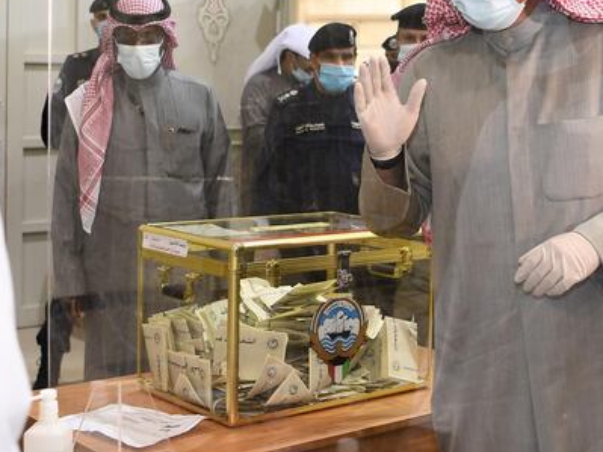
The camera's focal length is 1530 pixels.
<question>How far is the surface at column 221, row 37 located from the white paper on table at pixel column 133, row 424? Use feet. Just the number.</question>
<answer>2.3</answer>
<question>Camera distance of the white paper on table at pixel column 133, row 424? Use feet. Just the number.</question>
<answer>8.9</answer>
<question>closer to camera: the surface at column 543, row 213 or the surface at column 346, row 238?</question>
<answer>surface at column 543, row 213</answer>
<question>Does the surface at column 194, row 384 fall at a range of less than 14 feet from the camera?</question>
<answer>Yes</answer>
